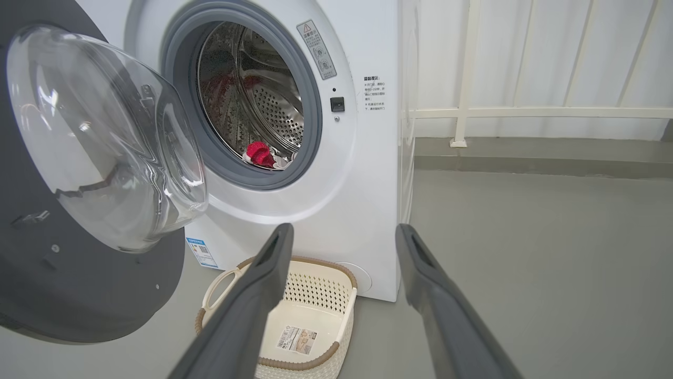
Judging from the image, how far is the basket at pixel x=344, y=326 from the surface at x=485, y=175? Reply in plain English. 102 cm
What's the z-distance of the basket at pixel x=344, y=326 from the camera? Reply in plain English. About 44 cm from the camera.
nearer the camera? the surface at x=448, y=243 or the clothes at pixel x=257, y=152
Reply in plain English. The clothes at pixel x=257, y=152, by the look of it.
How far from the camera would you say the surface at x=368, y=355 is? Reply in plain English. Estimated at 55 cm.
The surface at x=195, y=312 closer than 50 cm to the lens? no
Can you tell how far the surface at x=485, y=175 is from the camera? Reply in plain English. Close to 114 cm.
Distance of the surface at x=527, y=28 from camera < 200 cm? yes
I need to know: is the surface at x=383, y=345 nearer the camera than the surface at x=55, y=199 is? no
